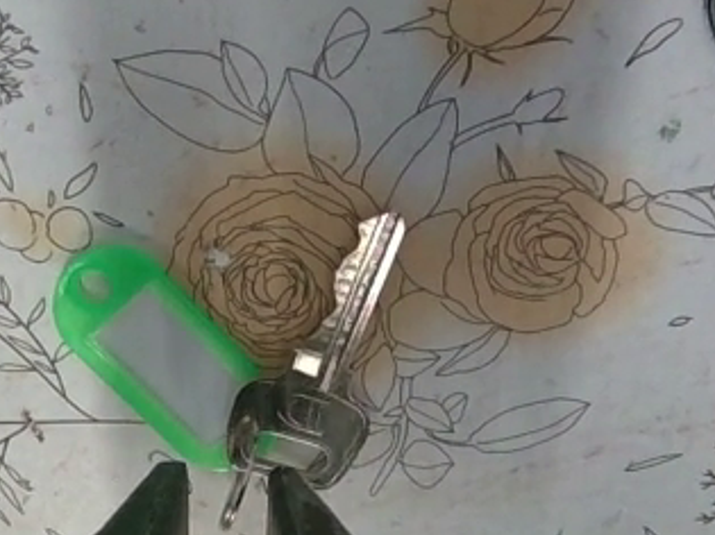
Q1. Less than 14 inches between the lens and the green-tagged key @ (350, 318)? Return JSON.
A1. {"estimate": true}

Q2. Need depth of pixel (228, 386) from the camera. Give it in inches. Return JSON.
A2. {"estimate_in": 6.1}

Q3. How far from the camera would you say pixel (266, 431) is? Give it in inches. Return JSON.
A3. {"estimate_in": 6.0}

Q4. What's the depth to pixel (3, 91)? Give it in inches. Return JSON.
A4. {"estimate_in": 5.6}

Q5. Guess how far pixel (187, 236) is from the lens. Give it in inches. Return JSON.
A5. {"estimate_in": 5.8}

